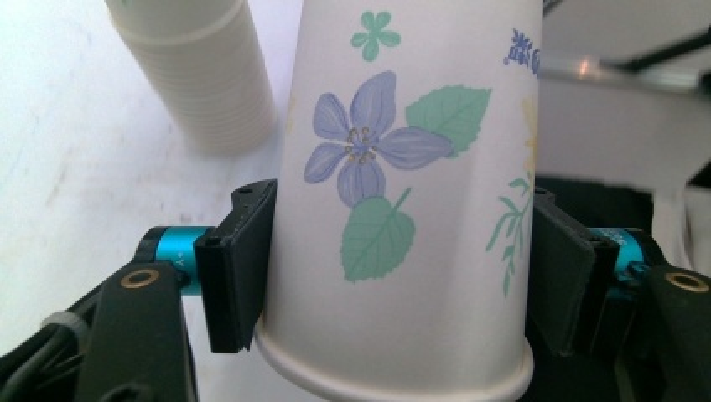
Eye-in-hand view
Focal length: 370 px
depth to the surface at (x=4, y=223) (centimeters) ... 24.2
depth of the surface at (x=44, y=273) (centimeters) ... 22.5
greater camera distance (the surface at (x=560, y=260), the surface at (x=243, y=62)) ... surface at (x=243, y=62)
